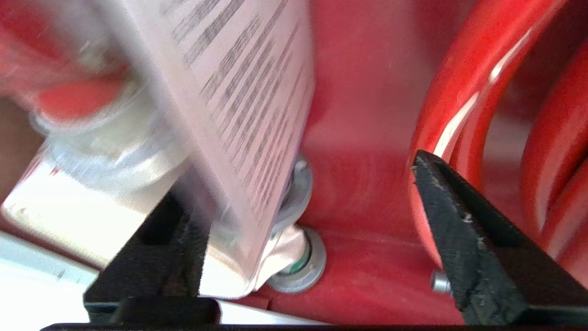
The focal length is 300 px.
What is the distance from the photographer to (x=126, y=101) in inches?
6.03

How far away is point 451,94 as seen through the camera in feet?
0.390

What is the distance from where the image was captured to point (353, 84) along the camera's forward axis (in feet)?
0.760

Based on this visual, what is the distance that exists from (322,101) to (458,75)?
5.71 inches

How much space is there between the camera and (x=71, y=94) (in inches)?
5.33

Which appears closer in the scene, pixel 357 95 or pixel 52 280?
pixel 357 95

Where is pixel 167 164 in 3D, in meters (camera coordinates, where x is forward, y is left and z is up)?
(0.175, 0.076, 0.001)

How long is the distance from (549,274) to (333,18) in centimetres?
17.4

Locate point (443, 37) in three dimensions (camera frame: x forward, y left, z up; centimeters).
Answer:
(18.7, -9.1, 8.0)

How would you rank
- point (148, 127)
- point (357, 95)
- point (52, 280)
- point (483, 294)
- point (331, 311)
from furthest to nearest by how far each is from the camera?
1. point (331, 311)
2. point (52, 280)
3. point (357, 95)
4. point (148, 127)
5. point (483, 294)

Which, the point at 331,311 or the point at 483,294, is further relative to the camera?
the point at 331,311

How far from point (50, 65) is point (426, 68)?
208 millimetres

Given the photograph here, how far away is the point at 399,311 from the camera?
1.381 ft

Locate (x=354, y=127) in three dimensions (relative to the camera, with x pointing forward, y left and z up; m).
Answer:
(0.273, -0.052, 0.036)

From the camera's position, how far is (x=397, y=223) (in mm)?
424

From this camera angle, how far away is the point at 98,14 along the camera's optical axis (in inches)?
4.40

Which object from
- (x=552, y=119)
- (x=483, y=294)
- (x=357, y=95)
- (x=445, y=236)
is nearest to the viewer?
(x=483, y=294)

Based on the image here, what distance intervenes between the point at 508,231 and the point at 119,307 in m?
0.095

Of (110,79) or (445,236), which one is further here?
(110,79)

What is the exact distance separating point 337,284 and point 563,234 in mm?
363

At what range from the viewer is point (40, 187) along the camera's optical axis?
0.217 m

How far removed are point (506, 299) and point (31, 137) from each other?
37.5 centimetres

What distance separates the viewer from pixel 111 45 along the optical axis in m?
0.123
